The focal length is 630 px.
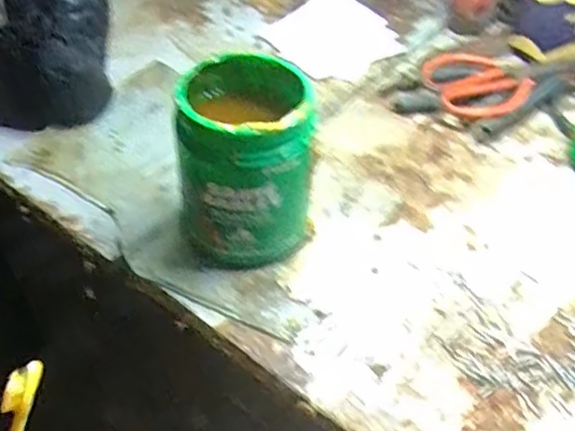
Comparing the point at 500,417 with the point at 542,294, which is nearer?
the point at 500,417

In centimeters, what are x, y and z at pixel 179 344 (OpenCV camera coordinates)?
(-18.0, 21.6, 104.1)

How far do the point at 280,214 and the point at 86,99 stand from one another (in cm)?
28.6

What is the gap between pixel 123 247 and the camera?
0.484 m

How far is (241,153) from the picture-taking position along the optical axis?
0.392 m

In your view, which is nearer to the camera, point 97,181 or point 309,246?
point 309,246

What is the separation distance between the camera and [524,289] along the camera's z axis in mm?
470

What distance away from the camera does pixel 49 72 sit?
0.586 m

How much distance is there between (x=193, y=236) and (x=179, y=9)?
39.3 centimetres

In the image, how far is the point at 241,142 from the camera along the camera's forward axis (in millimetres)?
388

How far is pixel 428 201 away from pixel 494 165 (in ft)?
0.278

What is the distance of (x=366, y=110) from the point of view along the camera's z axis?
2.036 ft

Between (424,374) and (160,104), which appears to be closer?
(424,374)

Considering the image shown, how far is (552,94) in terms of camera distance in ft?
2.055

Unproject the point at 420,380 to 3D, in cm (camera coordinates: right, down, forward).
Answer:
(8.7, 10.9, 41.3)

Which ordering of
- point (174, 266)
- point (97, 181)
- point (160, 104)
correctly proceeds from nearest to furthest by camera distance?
point (174, 266) → point (97, 181) → point (160, 104)

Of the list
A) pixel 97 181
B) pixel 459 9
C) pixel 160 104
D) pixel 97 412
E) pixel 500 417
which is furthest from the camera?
pixel 97 412

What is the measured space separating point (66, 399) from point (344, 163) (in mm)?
734

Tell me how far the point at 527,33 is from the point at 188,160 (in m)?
0.428

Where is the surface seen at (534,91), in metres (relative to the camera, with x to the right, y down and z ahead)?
(0.232, -0.117, 0.605)

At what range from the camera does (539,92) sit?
609 mm

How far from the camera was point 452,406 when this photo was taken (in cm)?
39.9

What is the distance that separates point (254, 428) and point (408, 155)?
0.654 meters
